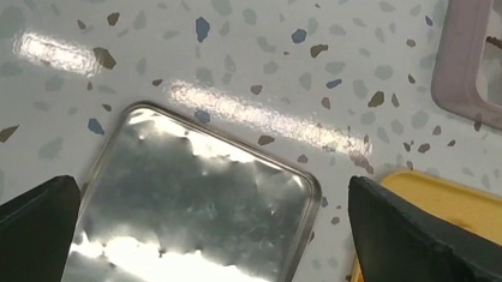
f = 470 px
Tell the distance of the fingers tips to the tray at x=196, y=222. Give it in millimeters.
About 248 mm
